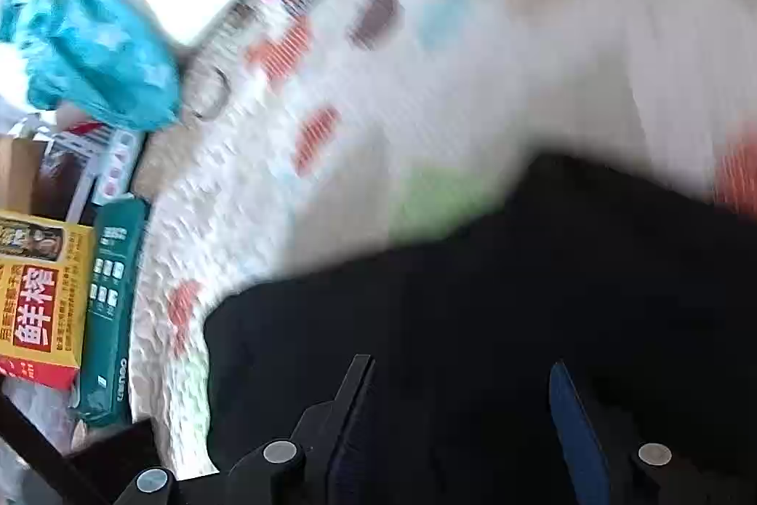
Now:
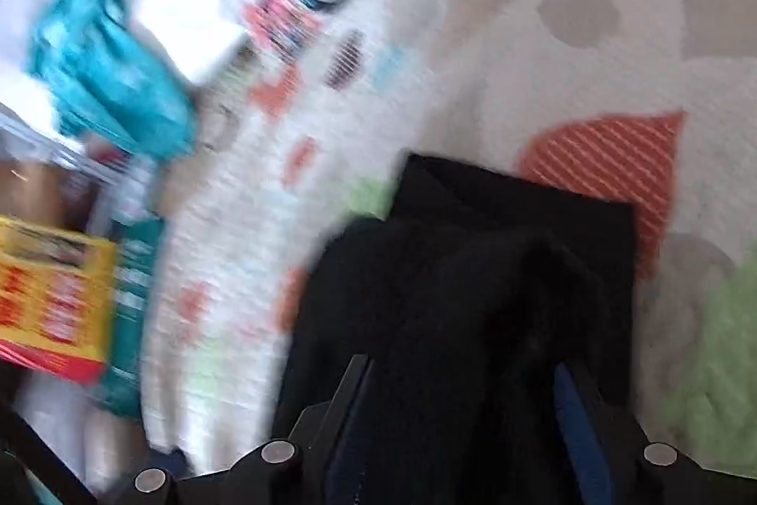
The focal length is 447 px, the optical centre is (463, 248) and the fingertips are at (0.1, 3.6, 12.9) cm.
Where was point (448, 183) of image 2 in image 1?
[597, 195]
